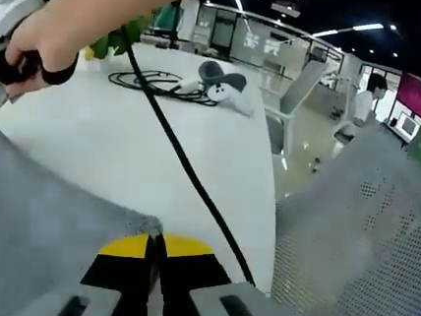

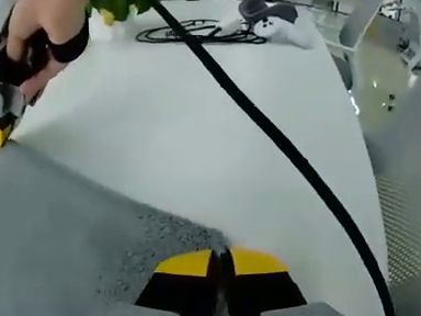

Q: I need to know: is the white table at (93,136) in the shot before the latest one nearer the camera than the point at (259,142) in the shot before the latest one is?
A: yep
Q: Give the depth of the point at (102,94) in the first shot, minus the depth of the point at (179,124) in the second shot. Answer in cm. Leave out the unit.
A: 18.4
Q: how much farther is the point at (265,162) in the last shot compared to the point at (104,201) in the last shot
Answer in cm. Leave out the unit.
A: 3.3
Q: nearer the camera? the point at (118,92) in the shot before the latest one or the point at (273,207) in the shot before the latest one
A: point at (273,207) in the shot before the latest one
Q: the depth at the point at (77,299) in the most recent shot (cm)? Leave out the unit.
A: 9.7
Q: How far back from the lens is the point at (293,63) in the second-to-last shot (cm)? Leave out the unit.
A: 534.3
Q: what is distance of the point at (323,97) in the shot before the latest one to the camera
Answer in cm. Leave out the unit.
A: 506.0
